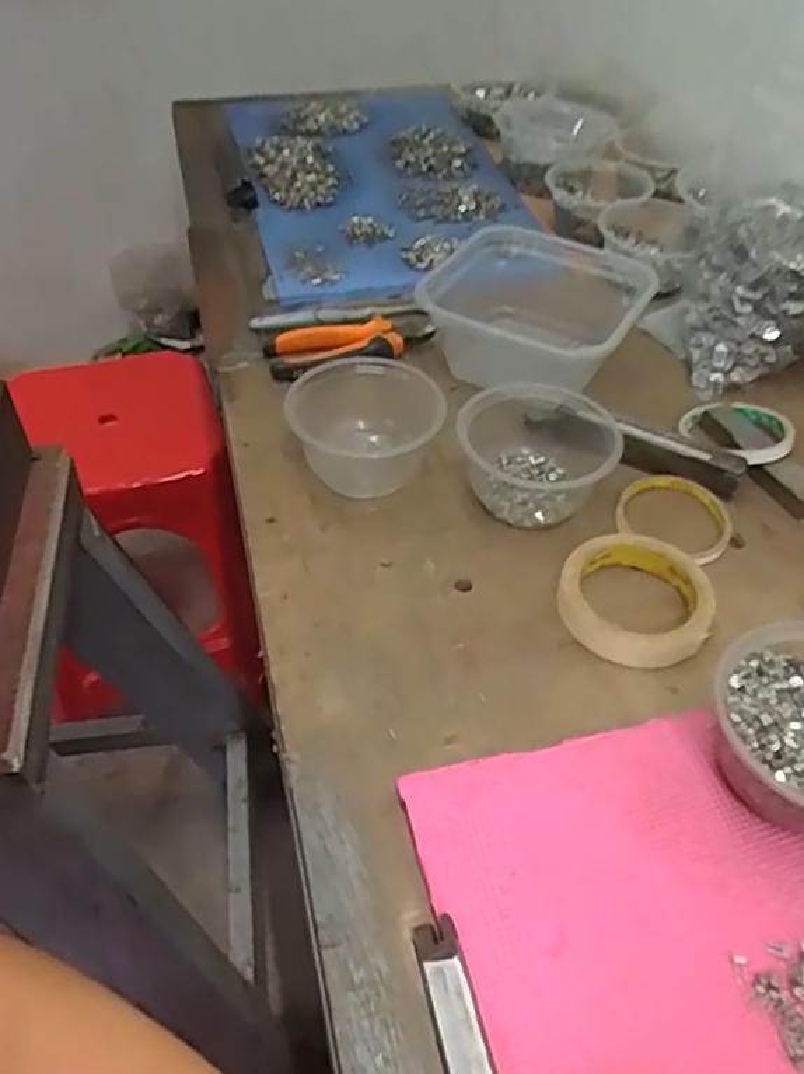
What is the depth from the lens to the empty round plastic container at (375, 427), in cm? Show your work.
Edge pixels: (283, 411), (447, 411)
Actual span across the view: about 12.5 cm
Span in the image = 447 - 283 = 164 px
Focal length: about 830 px
Depth = focal length * actual span / span in the image = 830 * 12.5 / 164 = 63.3 cm
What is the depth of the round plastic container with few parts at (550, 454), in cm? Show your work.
Edge pixels: (457, 440), (623, 440)
Actual span across the view: about 12.4 cm
Span in the image = 623 - 457 = 166 px
Depth = focal length * actual span / span in the image = 830 * 12.4 / 166 = 62.0 cm
